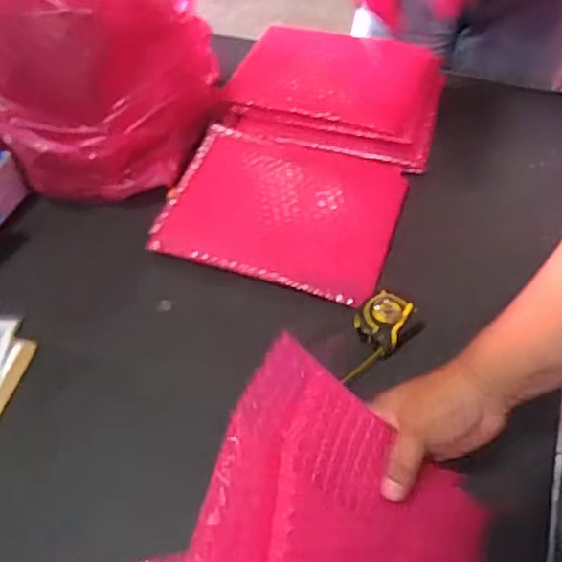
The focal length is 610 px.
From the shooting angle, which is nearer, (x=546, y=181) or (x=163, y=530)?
(x=163, y=530)

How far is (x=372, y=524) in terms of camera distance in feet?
1.451

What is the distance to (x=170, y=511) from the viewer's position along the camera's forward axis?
539 mm

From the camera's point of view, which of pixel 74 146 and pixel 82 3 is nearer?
pixel 82 3

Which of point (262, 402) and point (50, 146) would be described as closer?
point (262, 402)

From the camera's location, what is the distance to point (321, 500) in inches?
16.26

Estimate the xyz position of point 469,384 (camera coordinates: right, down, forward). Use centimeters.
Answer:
(13.0, 7.1, 42.8)

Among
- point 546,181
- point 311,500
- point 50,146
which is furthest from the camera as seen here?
point 546,181

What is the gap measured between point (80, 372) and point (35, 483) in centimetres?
11.1

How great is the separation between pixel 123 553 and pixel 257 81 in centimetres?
68.5

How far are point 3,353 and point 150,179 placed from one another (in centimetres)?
27.1

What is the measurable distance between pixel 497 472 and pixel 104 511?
334 mm

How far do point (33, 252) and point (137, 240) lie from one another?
0.124 meters

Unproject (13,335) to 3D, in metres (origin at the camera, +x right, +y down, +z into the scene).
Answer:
(-0.284, 0.057, 0.655)

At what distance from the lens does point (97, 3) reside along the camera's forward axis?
58.0 cm

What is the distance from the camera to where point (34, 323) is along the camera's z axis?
0.665 m

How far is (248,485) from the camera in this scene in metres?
0.374

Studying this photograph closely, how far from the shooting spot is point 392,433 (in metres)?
0.467

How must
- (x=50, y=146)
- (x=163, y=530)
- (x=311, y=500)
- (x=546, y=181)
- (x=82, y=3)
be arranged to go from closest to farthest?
(x=311, y=500) < (x=163, y=530) < (x=82, y=3) < (x=50, y=146) < (x=546, y=181)

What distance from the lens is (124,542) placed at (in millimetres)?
522

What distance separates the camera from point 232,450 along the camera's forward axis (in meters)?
0.383

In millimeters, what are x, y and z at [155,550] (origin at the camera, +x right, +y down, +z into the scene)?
(-102, 218, 518)

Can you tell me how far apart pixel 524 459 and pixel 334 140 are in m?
0.458
